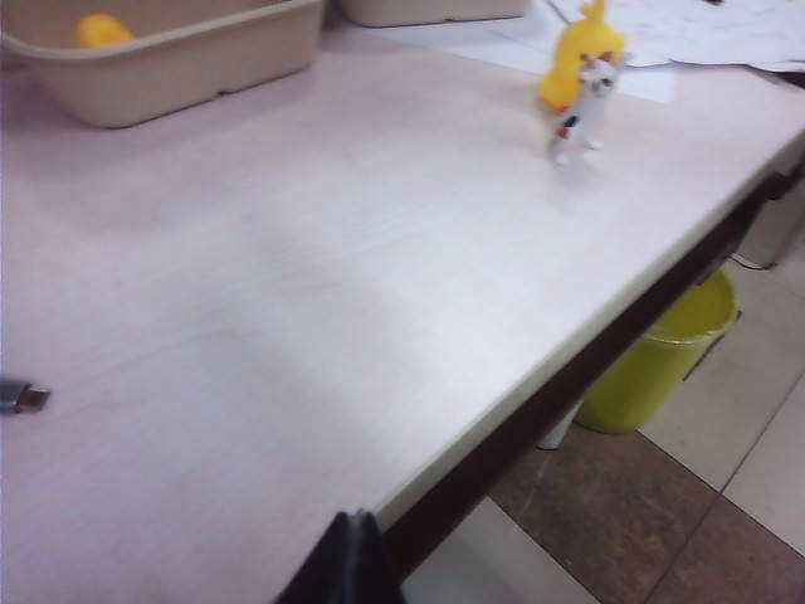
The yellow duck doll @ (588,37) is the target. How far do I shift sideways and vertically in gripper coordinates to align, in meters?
0.103 m right; 0.055 m up
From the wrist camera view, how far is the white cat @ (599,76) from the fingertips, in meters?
0.260 m
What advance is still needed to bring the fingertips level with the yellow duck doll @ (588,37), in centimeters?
28.4 cm
